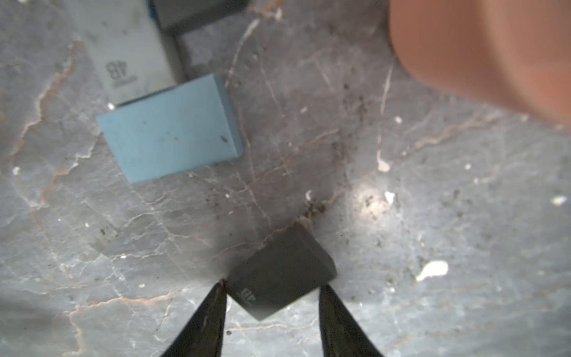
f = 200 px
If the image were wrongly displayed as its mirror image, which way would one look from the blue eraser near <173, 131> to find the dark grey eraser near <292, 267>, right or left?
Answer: left
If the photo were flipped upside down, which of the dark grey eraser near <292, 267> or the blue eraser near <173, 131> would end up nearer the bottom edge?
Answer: the blue eraser
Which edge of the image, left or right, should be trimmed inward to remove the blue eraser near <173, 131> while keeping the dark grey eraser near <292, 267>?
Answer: left
